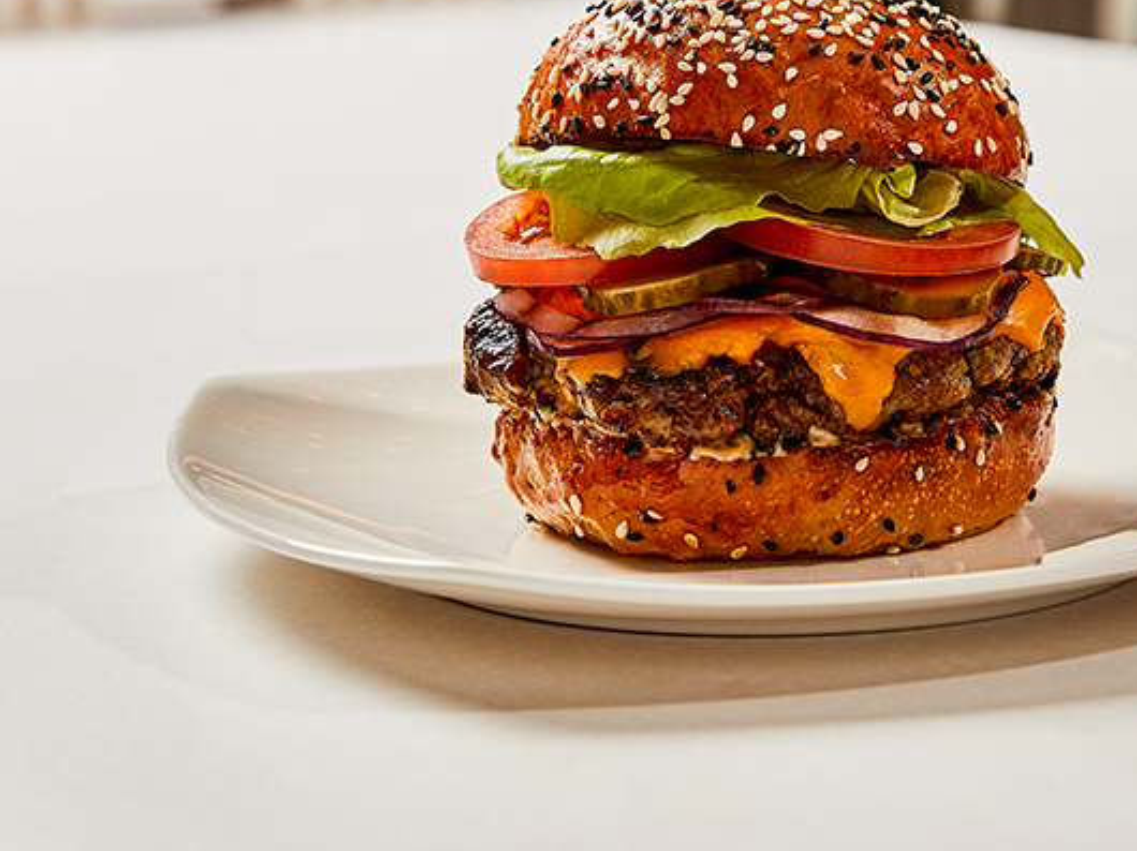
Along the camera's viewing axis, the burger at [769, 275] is 638 mm out.
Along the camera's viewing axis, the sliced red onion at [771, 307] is 621 mm out.
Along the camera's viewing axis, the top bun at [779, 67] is 628 mm out.
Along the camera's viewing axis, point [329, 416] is 699 mm out.
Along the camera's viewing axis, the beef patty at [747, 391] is 620 mm out.
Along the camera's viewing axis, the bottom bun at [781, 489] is 617 mm out.
